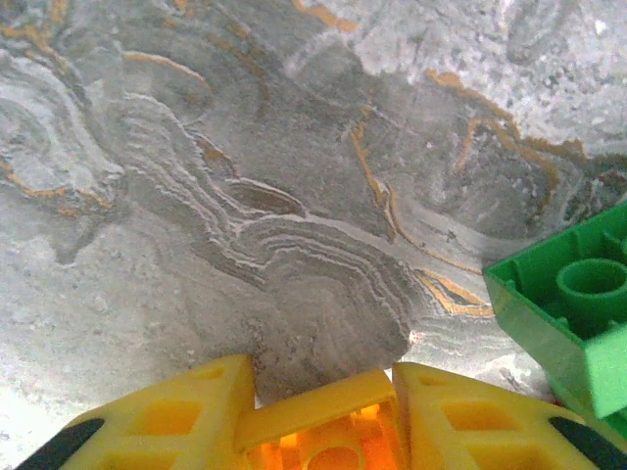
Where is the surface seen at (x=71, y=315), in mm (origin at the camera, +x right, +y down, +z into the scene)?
(-53, 17, 81)

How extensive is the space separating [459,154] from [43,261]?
3.50 inches

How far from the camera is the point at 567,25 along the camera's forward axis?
7.7 centimetres

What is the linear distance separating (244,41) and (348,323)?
0.211ft

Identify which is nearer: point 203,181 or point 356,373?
point 203,181

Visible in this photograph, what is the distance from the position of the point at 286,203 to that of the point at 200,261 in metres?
0.022

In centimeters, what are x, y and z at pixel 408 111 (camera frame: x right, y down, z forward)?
(1.8, -2.5, 7.8)

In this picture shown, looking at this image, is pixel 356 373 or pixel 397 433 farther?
pixel 356 373

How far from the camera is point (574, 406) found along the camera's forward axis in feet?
0.335

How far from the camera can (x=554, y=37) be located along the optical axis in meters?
0.077

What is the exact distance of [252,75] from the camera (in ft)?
0.233

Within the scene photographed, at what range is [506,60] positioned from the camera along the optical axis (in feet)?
0.253

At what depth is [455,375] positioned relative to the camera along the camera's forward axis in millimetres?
78

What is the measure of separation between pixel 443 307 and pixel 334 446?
4.1cm

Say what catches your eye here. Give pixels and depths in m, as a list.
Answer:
- orange brick (318, 436): 0.078 m

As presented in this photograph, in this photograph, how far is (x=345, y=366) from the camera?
0.318 feet

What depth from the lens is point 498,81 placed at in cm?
7.8
